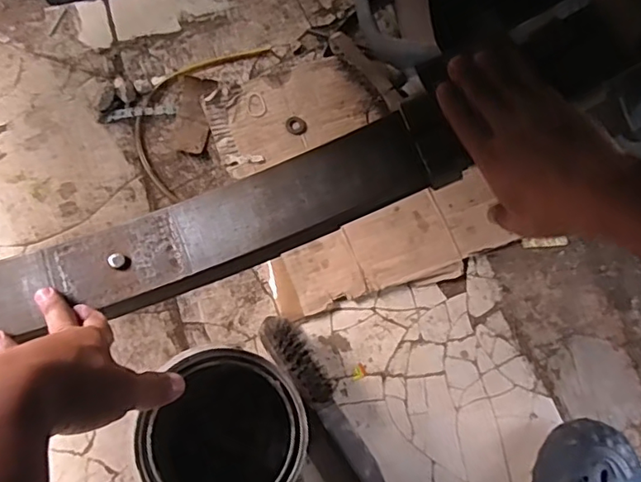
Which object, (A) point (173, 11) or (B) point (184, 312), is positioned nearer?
(B) point (184, 312)

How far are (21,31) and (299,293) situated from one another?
0.553m

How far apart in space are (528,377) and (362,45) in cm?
48.6

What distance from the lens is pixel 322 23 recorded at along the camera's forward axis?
2.685ft

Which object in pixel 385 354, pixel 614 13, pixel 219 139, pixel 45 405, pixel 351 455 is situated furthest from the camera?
pixel 219 139

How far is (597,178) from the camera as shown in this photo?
34.5 cm

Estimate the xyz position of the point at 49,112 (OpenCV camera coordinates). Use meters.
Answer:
(-0.366, -0.174, 0.754)

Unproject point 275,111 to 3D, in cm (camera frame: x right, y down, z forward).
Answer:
(-6.1, -17.6, 76.7)

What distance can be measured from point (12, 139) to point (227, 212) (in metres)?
0.452

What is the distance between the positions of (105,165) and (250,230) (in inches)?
14.78

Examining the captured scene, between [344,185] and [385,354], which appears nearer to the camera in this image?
[344,185]

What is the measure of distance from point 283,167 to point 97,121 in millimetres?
402

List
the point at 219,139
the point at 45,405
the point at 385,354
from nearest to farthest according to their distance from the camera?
1. the point at 45,405
2. the point at 385,354
3. the point at 219,139

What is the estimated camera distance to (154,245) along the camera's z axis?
0.447 m

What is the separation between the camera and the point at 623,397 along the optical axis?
67.7 cm

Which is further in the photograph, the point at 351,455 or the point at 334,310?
the point at 334,310

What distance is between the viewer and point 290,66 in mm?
795

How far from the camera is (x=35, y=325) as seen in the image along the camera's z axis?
408 millimetres

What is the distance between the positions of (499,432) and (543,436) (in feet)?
0.164

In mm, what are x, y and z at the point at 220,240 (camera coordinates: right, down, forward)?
(-80, -1, 449)

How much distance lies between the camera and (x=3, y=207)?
0.710m

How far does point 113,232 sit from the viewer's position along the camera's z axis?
44.8 centimetres

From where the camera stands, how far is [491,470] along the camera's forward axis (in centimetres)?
63.2
